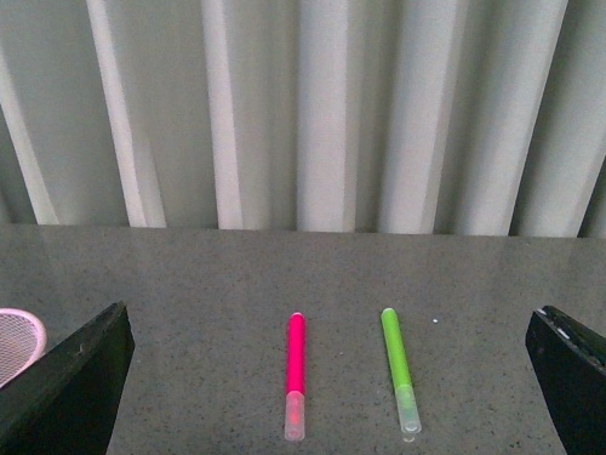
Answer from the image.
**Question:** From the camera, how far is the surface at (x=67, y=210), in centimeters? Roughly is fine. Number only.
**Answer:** 65

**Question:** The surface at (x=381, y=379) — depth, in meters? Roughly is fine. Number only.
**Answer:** 0.43

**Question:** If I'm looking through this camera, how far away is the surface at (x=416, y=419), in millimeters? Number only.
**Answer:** 392

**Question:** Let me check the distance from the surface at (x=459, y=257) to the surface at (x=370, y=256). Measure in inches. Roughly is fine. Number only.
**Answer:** 4

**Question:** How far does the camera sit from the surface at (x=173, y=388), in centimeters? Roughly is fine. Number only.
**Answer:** 42

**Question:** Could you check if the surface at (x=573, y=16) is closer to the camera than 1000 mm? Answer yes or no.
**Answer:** yes

